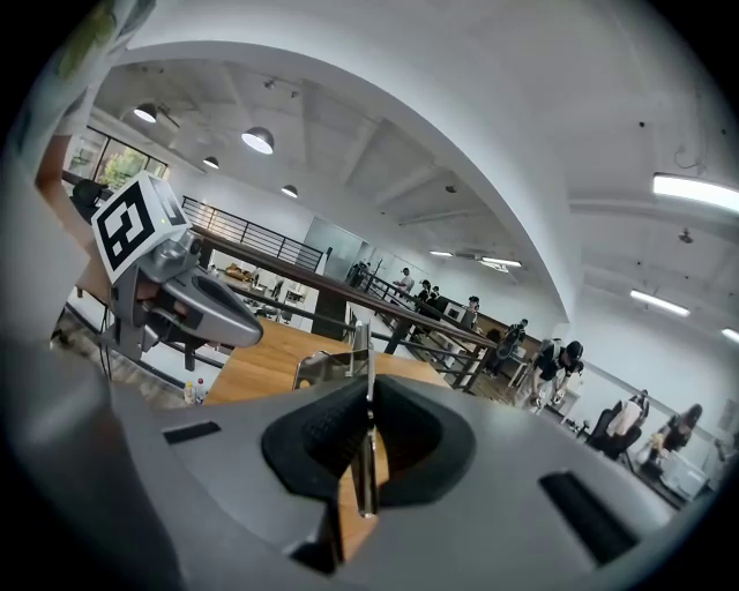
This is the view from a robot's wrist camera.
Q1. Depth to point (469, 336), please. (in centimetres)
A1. 137.8 centimetres

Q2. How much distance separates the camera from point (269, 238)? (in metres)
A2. 4.936 metres

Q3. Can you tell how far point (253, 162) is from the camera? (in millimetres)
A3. 3710 millimetres

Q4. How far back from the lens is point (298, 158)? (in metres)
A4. 3.974 metres

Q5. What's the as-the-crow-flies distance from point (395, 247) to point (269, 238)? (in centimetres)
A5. 420.9 centimetres

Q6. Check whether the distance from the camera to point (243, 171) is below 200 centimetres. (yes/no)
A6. No

